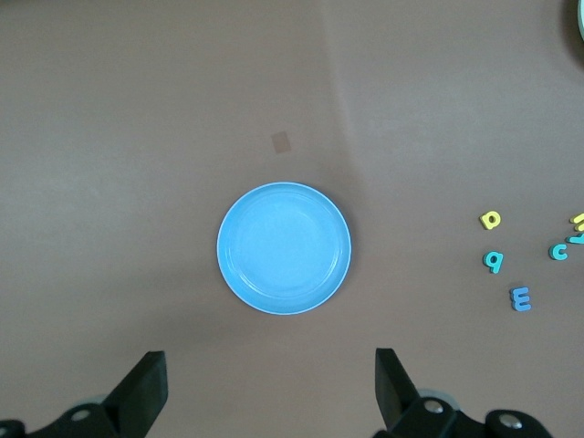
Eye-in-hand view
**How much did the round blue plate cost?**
Can't tell from the photo.

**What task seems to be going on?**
Possibly moving small colourful letters onto a plate, but it's unclear.

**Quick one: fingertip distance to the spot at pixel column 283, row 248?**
About 0.378 m.

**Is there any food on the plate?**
No, it's empty.

